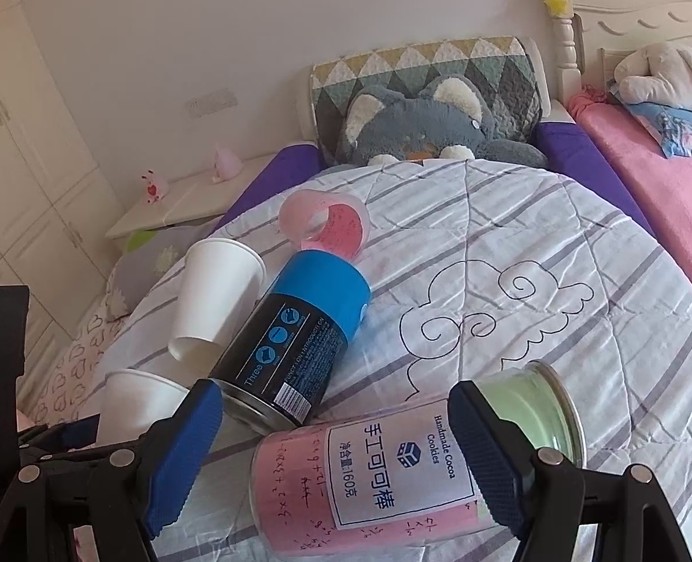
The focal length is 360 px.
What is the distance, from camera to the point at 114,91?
1238 millimetres

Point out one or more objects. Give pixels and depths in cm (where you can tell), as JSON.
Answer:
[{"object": "headboard", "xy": [687, 13]}, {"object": "grey plush toy", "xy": [421, 126], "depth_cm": 79.0}, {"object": "pink cookie jar", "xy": [369, 481], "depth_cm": 11.2}]

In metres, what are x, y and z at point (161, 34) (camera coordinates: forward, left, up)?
(1.021, 0.716, 0.990)

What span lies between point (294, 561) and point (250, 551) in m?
0.027

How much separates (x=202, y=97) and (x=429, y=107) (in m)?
0.946

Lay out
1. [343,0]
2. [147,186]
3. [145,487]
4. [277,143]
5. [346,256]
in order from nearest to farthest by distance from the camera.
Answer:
[145,487] → [346,256] → [343,0] → [277,143] → [147,186]

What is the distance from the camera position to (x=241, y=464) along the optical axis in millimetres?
192

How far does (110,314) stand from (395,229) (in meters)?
1.257

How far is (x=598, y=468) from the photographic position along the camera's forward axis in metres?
0.127

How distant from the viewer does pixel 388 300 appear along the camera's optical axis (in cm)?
26.1

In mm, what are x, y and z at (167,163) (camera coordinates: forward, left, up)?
(1481, 839, 568)

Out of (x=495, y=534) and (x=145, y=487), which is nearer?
(x=145, y=487)

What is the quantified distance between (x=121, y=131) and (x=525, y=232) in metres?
1.832

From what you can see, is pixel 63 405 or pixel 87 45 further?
pixel 87 45

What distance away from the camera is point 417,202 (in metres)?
0.350

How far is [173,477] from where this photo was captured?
7.0 centimetres

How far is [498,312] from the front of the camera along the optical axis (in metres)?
0.224

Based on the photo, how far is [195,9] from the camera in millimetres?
941
